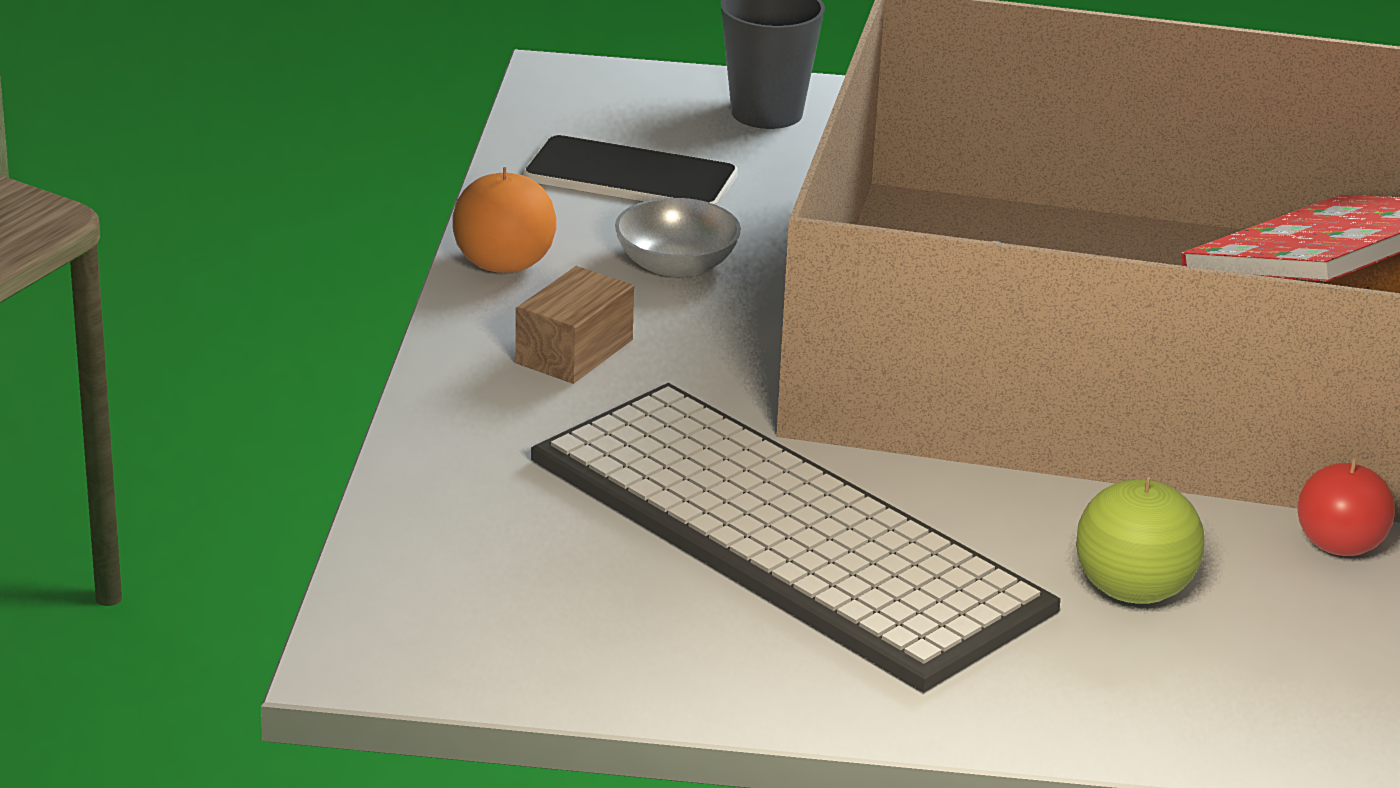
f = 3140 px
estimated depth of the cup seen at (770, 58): 2.55 meters
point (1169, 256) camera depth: 2.42 meters
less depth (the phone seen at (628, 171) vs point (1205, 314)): point (1205, 314)
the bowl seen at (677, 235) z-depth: 2.41 meters
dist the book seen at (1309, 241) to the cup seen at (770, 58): 0.52 meters
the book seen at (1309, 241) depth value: 2.23 meters
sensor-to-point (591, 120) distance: 2.60 meters
